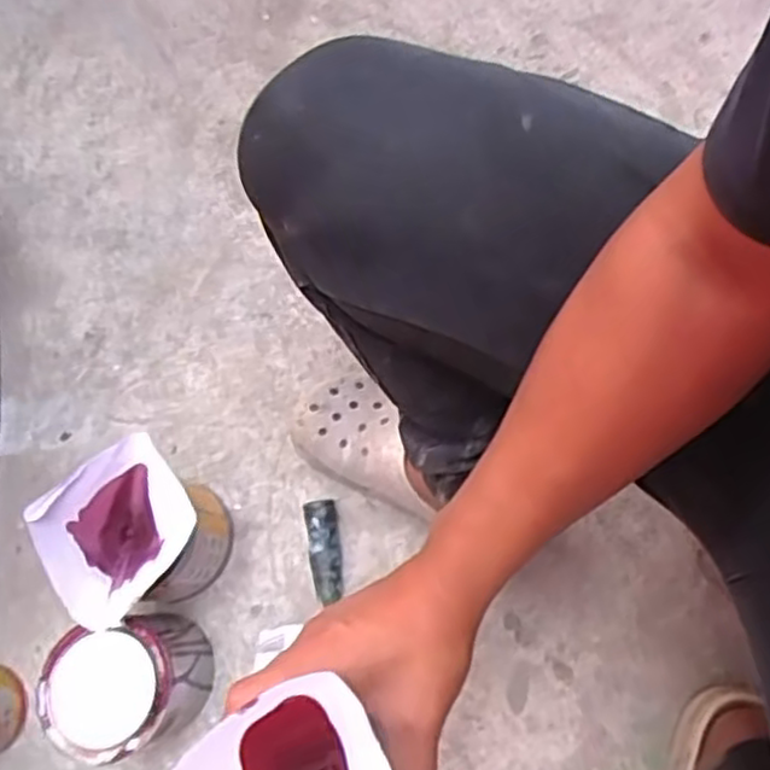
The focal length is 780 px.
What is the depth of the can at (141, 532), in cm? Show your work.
Edge pixels: (55, 593), (214, 492)
Physical span ≈ 15.4 cm
Span in pixels = √((214 - 55)² + (593 - 492)²) = 188 px
Distance from the camera = focal length × physical span / span in pixels = 780 × 15.4 / 188 = 63.9 cm
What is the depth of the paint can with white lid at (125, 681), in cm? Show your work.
Edge pixels: (36, 689), (213, 689)
Physical span ≈ 14.3 cm
Span in pixels = 213 - 36 = 177 px
Distance from the camera = focal length × physical span / span in pixels = 780 × 14.3 / 177 = 63.0 cm
